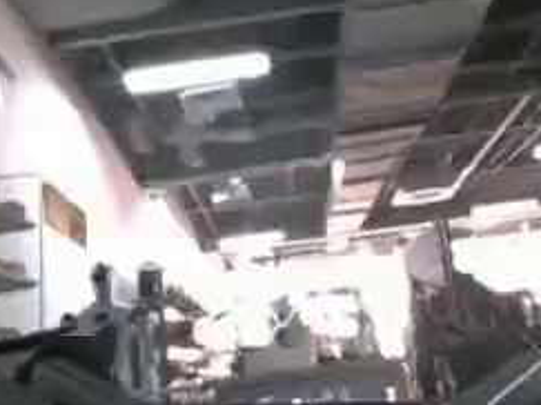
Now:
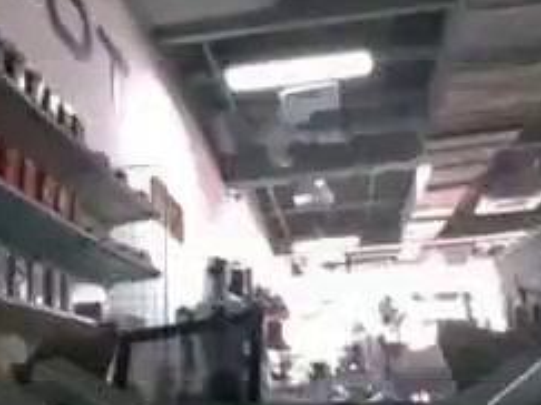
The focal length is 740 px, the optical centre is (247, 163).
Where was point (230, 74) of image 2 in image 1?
[129, 77]
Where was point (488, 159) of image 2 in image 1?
[400, 152]
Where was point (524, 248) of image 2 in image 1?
[422, 240]
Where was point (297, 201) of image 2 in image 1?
[215, 199]
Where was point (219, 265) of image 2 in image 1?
[102, 272]
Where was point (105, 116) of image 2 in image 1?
out of view
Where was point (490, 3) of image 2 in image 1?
[377, 4]
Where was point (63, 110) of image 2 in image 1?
out of view
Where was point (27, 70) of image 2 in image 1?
out of view
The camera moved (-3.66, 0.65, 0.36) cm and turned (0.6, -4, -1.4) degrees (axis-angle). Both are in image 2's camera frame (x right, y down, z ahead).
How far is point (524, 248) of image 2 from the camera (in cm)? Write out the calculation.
Same point in image 1: (422, 240)
Lens distortion: small
With the camera's turn undone = (422, 240) rotated by (-0.6, 4, 1.4) degrees = (476, 254)
Disparity in x = 476 - 524 = -48 px
Pixels from centre = 476 - 247 = 229 px
Depth = (focal length * move right - pixels from centre * move ahead) / disparity = (740 * (-3.66) - 229 * 0.36) / (-48) = (-2708.4 - 82.44) / (-48) = -2790.84 / (-48) = 58.1 cm
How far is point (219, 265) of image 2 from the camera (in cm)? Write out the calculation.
Same point in image 1: (102, 272)
Lens distortion: small
With the camera's turn undone = (102, 272) rotated by (-0.6, 4, 1.4) degrees = (152, 276)
Disparity in x = 152 - 219 = -67 px
Pixels from centre = 152 - 247 = -95 px
Depth = (focal length * move right - pixels from centre * move ahead) / disparity = (740 * (-3.66) - (-95) * 0.36) / (-67) = (-2708.4 - (-34.2)) / (-67) = -2674.2 / (-67) = 39.9 cm
